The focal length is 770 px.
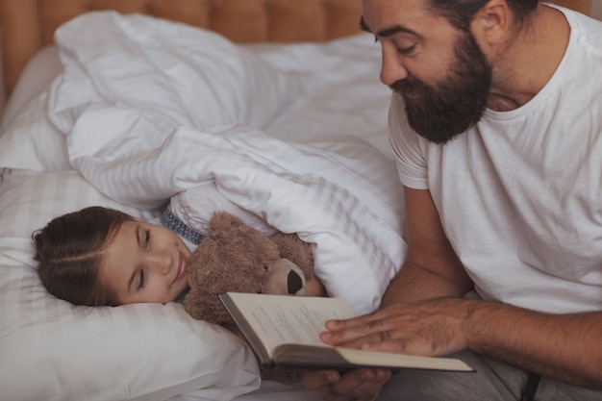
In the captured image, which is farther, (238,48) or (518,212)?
(238,48)

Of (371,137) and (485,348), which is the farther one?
(371,137)

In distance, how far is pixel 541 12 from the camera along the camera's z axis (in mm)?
1211

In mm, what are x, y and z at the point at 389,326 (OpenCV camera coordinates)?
(137, 194, 1182)

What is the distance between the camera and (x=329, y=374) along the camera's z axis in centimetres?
113

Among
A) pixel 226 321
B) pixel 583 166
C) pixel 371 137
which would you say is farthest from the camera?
pixel 371 137

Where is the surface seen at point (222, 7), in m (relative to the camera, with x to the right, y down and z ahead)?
(-0.26, -0.63, 2.52)

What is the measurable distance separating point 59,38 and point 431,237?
3.95 ft

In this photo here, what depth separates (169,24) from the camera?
7.18 feet

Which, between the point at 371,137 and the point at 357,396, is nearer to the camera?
the point at 357,396

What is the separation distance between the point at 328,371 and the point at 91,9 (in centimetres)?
172

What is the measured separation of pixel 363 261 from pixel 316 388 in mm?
314

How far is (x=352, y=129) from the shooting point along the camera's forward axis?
203 centimetres

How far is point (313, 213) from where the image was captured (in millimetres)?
1398

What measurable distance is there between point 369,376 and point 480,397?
0.79 feet

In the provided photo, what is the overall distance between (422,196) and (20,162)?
3.04 ft

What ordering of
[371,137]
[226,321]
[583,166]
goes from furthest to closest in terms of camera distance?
[371,137], [226,321], [583,166]

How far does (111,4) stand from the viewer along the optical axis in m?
2.43

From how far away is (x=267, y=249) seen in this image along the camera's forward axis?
1.35m

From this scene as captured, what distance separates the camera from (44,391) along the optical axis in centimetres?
122

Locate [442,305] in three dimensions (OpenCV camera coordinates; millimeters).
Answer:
(226, 167, 1225)

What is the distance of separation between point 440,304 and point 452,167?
255mm

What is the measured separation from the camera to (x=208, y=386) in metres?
1.33
